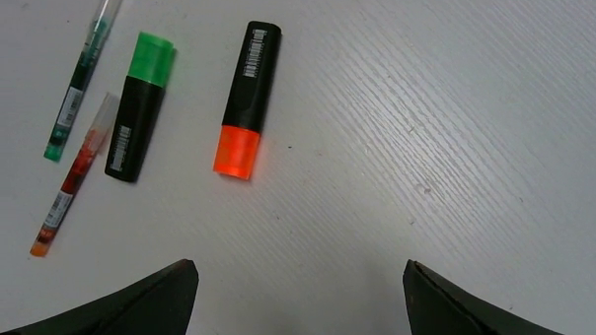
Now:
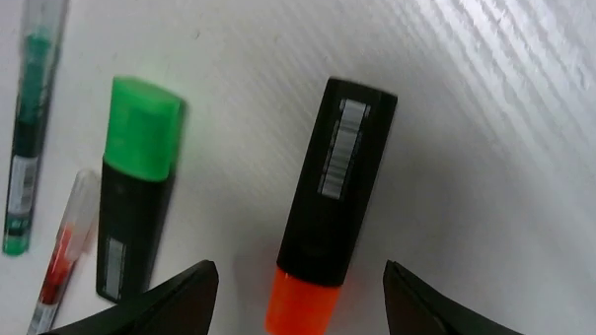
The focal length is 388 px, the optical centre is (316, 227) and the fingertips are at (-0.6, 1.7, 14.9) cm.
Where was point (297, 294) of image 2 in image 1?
[232, 137]
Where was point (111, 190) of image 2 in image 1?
[130, 91]
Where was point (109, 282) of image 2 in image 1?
[115, 161]
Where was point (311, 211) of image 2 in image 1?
[240, 86]
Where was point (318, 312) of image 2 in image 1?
[246, 149]
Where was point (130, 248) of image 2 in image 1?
[134, 131]
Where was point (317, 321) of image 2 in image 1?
[246, 156]
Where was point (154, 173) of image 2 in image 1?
[156, 81]
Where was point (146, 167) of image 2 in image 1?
[152, 76]
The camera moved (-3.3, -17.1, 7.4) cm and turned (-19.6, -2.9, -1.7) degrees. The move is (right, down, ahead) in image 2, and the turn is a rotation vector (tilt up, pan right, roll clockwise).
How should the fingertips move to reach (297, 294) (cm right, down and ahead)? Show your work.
Same point in image 1: (232, 137)
Lens distortion: small
With the camera's turn undone = (232, 137) rotated by (19.6, 2.9, 1.7) degrees = (246, -23)
Disparity in y = -23 − 294 = -317 px
Pixels from centre = -23 − 227 = -250 px
Depth = (focal length × move down − pixels from centre × move ahead) / disparity = (388 × (-17.1) − (-250) × 7.4) / (-317) = (-6634.8 − (-1850)) / (-317) = -4784.8 / (-317) = 15.1 cm
Right of the camera = (x − centre x) × depth / focal length = (297 − 316) × 15.1 / 388 = -0.7 cm
Down from the camera = (y − centre y) × depth / focal length = (294 − 227) × 15.1 / 388 = 2.6 cm
Offset = (right, down, depth) − fingertips = (-0.7, 2.6, 15.1) − (-0.6, 1.7, 14.9) = (-0.1, 0.9, 0.2) cm
If I closed now, would that point be between the fingertips? yes
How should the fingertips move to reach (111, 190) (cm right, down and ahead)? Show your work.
Same point in image 1: (130, 91)
Lens distortion: small
With the camera's turn undone = (130, 91) rotated by (19.6, 2.9, 1.7) degrees = (125, -87)
Disparity in y = -87 − 190 = -277 px
Pixels from centre = -87 − 227 = -314 px
Depth = (focal length × move down − pixels from centre × move ahead) / disparity = (388 × (-17.1) − (-314) × 7.4) / (-277) = (-6634.8 − (-2323.6)) / (-277) = -4311.2 / (-277) = 15.6 cm
Right of the camera = (x − centre x) × depth / focal length = (111 − 316) × 15.6 / 388 = -8.2 cm
Down from the camera = (y − centre y) × depth / focal length = (190 − 227) × 15.6 / 388 = -1.5 cm
Offset = (right, down, depth) − fingertips = (-8.2, -1.5, 15.6) − (-0.6, 1.7, 14.9) = (-7.6, -3.2, 0.7) cm
If I closed now, would that point be between the fingertips? no
